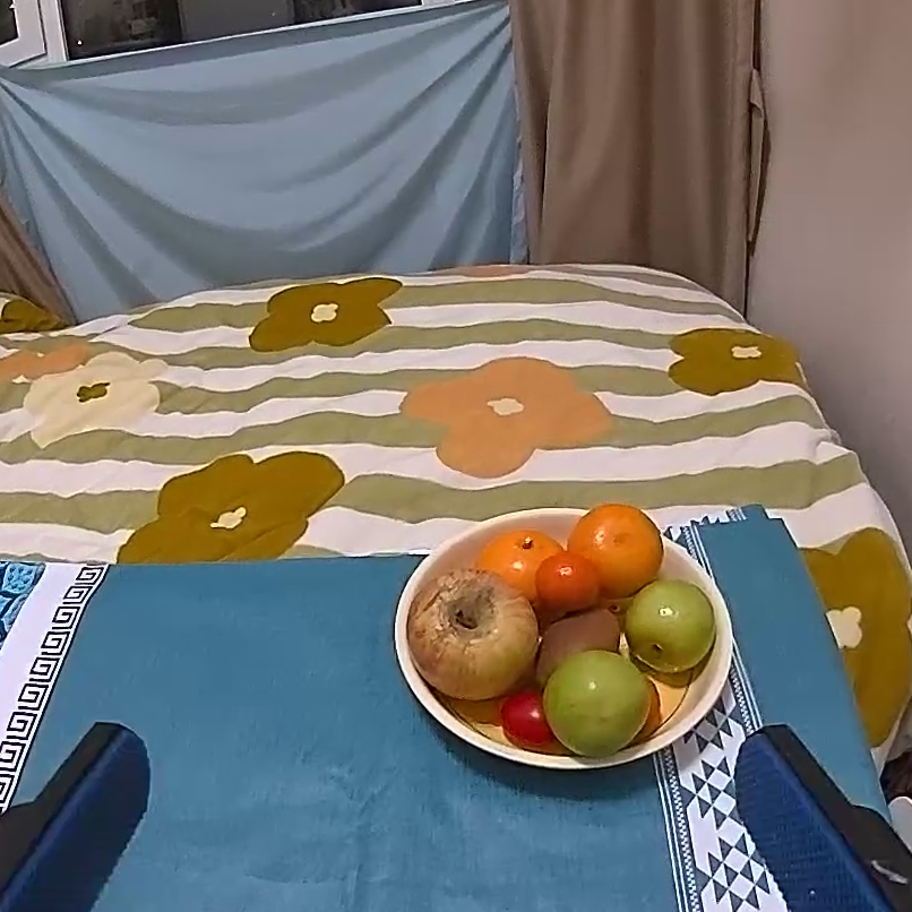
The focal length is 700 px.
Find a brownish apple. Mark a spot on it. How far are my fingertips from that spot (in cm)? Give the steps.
Where the fingertips would meet: pixel (444, 728), depth ≈ 12.9 cm
Brownish apple: pixel (472, 635), depth ≈ 36.0 cm
Ahead = object depth − fingertip depth = 36.0 − 12.9 = 23.1 cm
Right of the fingertips ≈ 1.6 cm
Down from the fingertips ≈ 1.5 cm
Distance = √(ahead² + right² + down²) = √(23.1² + 1.6² + 1.5²) = 23.2 cm
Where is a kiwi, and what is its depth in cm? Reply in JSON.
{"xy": [579, 641], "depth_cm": 36.9}
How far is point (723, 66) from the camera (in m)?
1.13
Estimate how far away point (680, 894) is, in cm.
30.1
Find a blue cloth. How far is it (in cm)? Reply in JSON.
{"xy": [325, 839], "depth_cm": 34.1}
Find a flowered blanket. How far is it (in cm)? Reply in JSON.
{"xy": [325, 409], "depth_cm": 99.9}
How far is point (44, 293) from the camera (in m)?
1.51
